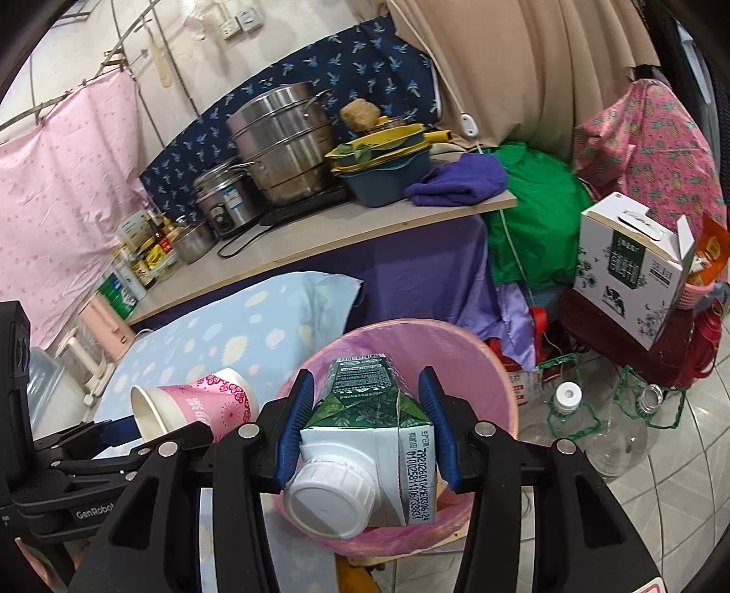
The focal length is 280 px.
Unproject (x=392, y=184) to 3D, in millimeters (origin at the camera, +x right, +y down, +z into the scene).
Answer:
(52, -254, 545)

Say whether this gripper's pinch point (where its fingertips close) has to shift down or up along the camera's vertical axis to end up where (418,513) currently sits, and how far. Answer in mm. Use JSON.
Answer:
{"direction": "down", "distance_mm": 36}

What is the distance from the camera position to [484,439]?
0.070m

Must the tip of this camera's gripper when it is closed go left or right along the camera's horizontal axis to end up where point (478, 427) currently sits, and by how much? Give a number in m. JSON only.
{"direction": "right", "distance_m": 0.032}

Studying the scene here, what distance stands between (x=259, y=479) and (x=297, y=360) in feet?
1.098

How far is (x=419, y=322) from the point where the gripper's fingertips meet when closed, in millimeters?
188

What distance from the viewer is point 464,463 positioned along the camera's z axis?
6.6 cm

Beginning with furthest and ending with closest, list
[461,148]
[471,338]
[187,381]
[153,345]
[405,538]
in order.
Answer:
[461,148] > [153,345] > [187,381] > [471,338] > [405,538]

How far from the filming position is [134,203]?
1016 millimetres

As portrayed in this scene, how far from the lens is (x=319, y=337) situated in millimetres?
477

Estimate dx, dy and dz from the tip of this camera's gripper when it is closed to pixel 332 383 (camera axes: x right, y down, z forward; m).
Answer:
(-0.016, -0.003, -0.011)

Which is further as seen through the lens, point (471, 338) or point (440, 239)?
point (440, 239)

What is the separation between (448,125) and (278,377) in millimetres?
867

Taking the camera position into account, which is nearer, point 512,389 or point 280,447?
point 280,447

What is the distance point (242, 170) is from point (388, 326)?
2.748 ft

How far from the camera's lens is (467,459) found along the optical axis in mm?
67

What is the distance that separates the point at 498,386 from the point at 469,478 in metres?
0.192

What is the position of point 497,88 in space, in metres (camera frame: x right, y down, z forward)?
(0.377, -0.632, 0.568)

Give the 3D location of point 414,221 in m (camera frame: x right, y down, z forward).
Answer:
(0.086, -0.155, 0.494)

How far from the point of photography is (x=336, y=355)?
0.326 metres

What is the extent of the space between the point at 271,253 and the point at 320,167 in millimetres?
280

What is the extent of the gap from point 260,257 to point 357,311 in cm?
27.2

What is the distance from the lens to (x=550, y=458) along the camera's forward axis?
2.42 inches

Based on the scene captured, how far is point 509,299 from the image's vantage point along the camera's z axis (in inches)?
26.65

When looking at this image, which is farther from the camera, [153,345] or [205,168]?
[205,168]

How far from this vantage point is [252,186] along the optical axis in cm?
87.0

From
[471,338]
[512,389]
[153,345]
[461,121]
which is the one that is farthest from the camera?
[153,345]
